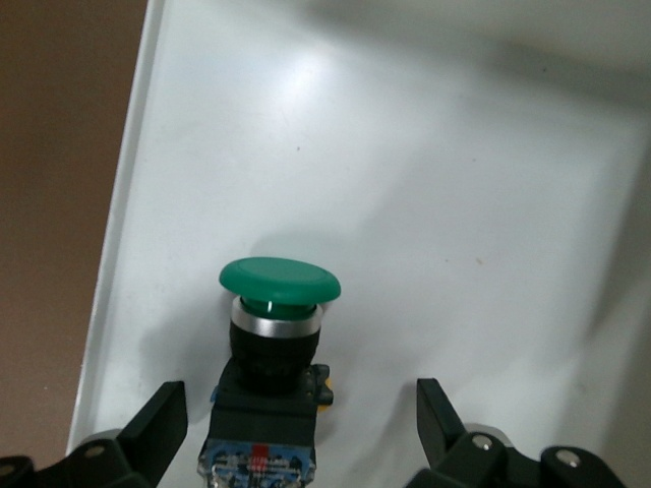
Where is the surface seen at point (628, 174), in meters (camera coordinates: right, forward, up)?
(0.115, 0.149, 0.027)

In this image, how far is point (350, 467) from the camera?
158 millimetres

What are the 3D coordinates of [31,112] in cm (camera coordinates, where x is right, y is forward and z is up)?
(-15.7, 20.7, 7.1)

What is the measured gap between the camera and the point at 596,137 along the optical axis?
5.79 inches

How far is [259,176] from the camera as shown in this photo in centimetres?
14.0

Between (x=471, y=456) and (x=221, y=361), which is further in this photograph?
(x=221, y=361)

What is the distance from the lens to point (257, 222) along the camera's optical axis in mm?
142

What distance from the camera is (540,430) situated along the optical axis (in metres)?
0.160

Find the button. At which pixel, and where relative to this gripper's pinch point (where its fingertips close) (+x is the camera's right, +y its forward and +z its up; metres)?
(277, 336), offset (-0.004, -0.049, 0.033)

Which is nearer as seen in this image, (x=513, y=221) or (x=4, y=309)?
(x=513, y=221)

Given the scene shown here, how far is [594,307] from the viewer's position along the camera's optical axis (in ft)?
0.507

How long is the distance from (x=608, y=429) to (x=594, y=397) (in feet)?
0.050

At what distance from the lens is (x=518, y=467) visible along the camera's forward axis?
0.100 meters

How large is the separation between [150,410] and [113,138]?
15.2 cm

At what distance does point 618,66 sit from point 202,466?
0.652ft

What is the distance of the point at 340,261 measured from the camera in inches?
5.77

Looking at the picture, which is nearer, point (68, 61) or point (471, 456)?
point (471, 456)

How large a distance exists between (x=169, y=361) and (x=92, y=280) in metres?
0.108
